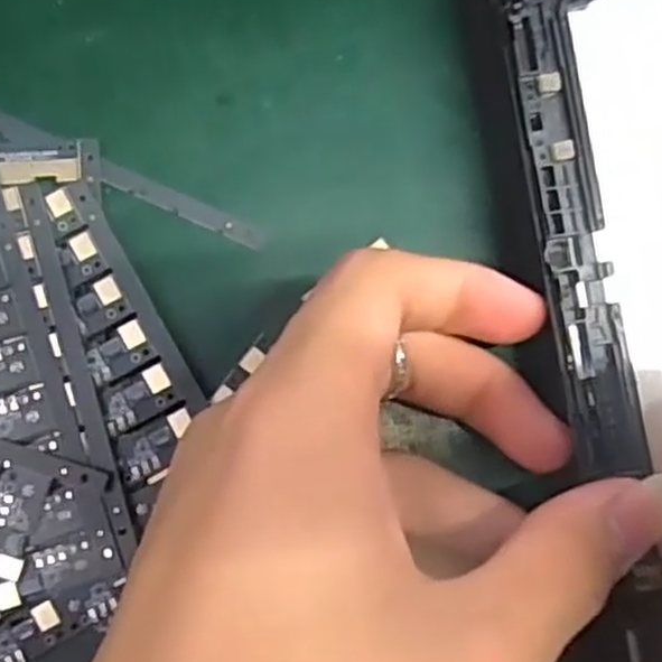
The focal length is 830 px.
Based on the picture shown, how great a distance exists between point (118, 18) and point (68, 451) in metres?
0.113

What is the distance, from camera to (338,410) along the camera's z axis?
0.478 feet

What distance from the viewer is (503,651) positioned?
13.8 cm

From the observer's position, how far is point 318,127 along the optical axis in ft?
0.709

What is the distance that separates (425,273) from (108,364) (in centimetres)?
7.8

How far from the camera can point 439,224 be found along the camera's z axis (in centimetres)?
21.4

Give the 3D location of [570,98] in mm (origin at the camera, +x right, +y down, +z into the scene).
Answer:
(53, -52, 195)

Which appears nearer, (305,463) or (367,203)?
(305,463)

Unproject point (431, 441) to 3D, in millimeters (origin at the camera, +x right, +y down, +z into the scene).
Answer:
(25, 28, 210)

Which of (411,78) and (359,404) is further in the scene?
(411,78)

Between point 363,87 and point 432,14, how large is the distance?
2.6 cm

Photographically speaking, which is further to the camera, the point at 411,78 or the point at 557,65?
the point at 411,78

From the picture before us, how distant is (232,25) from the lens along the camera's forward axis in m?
0.218

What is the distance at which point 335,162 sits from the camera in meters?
0.215

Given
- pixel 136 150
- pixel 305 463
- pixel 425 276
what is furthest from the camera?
pixel 136 150

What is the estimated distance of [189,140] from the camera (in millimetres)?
212

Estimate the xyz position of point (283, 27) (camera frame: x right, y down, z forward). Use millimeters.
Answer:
(-13, -78, 219)

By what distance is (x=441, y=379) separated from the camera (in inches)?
7.65

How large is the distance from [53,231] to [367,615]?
0.394 ft

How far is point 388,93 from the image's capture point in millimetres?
218

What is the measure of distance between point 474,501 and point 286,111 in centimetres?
10.8

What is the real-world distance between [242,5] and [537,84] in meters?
0.079

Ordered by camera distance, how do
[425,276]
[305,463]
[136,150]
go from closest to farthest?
[305,463]
[425,276]
[136,150]
